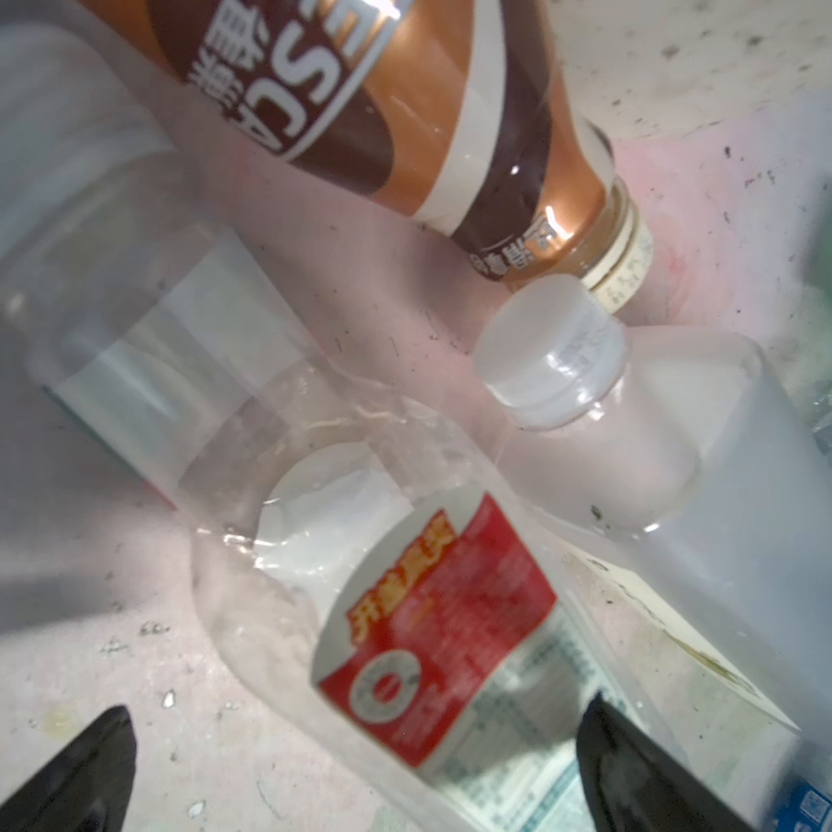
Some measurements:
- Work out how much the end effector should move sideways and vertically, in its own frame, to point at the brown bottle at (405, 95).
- Right by 0.009 meters; up by 0.102 meters.
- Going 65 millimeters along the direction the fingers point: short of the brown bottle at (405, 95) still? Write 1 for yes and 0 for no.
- 0
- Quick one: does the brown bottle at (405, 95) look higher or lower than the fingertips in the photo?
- Higher.
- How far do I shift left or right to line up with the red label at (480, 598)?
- Right by 0.022 meters.
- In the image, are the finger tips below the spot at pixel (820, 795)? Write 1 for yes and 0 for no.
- 0.
